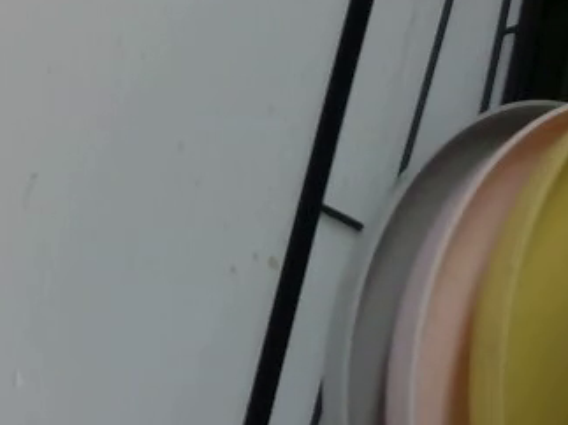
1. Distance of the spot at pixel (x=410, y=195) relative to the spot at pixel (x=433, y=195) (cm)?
0.7 cm.
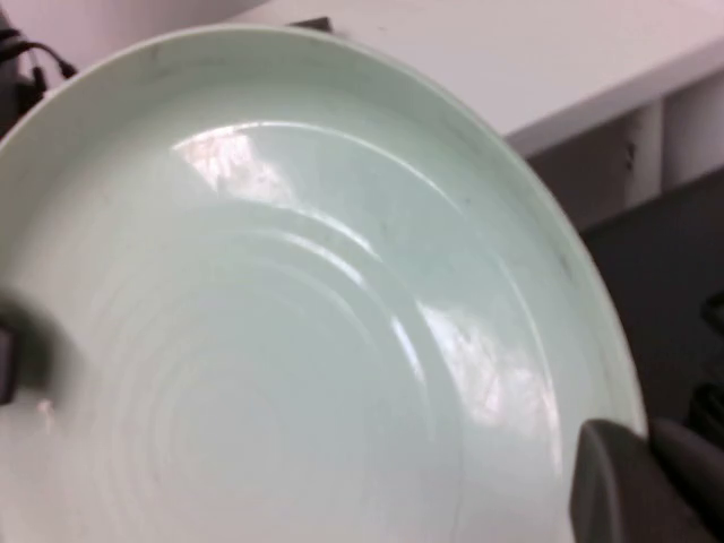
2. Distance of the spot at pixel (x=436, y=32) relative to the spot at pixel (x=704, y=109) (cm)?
33.0 cm.
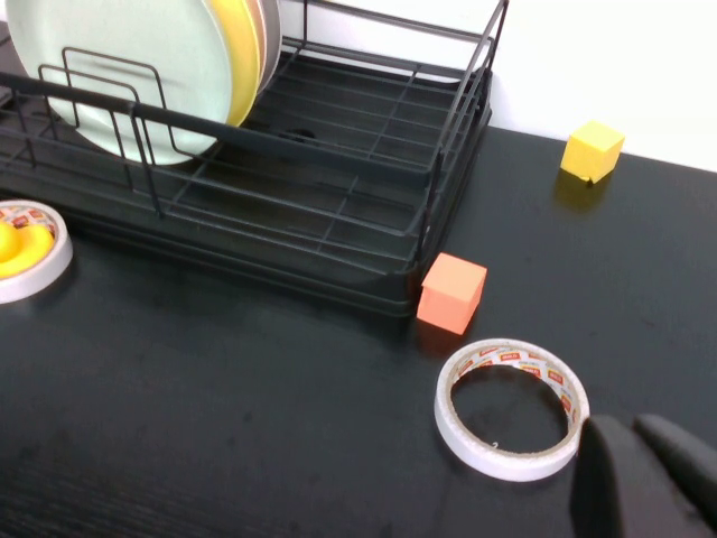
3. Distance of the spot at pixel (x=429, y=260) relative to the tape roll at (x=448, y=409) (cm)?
13.5 cm.
